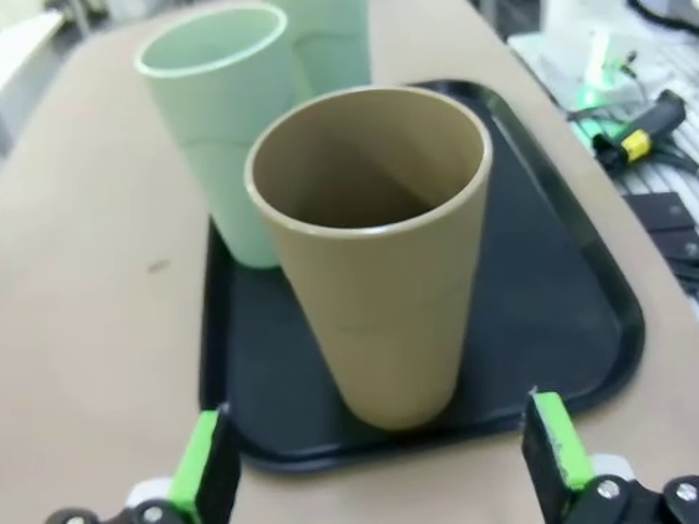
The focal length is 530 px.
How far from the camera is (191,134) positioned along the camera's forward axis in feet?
0.894

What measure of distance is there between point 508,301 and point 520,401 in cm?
6.9

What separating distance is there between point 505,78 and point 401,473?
393mm

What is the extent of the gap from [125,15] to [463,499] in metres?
3.955

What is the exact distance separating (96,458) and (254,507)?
10.6cm

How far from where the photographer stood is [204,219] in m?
0.410

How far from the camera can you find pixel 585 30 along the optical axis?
64.7 centimetres

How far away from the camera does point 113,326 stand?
0.349 m

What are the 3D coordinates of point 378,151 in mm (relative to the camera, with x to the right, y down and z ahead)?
(12, -46, 222)

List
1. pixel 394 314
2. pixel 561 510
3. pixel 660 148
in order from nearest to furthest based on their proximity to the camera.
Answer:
pixel 561 510 < pixel 394 314 < pixel 660 148

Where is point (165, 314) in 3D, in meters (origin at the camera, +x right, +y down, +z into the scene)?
(-0.126, 0.037, 0.352)

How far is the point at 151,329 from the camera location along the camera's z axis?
345mm

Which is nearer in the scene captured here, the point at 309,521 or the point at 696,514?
the point at 696,514

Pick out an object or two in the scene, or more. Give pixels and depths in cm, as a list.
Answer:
- tray (576,304): 31.1 cm
- tan cup (378,253): 15.6 cm

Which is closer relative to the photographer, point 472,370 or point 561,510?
point 561,510

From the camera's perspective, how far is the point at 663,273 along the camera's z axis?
1.038 feet

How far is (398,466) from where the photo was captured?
265 millimetres

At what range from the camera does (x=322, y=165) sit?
21.8cm
